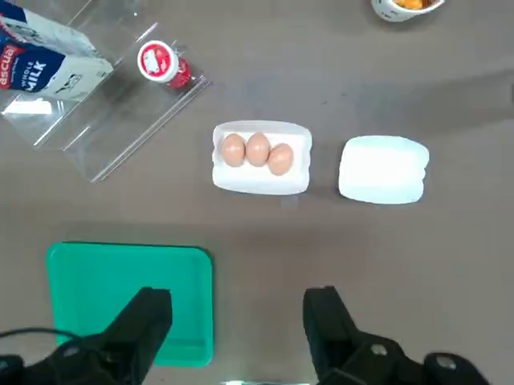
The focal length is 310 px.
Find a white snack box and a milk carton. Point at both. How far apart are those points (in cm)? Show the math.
White snack box: at (383, 169), depth: about 53.9 cm
Milk carton: at (45, 64), depth: about 35.3 cm
Difference across the image: about 47.3 cm
Depth difference = 53.9 - 35.3 = 18.6 cm
Straight-line distance = sqrt(difference across the image^2 + depth difference^2) = sqrt(47.3^2 + 18.6^2) = 50.8 cm
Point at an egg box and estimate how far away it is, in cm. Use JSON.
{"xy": [262, 158], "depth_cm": 54.1}
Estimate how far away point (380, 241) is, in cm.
59.1
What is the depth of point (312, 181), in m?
0.574
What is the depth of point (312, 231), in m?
0.594
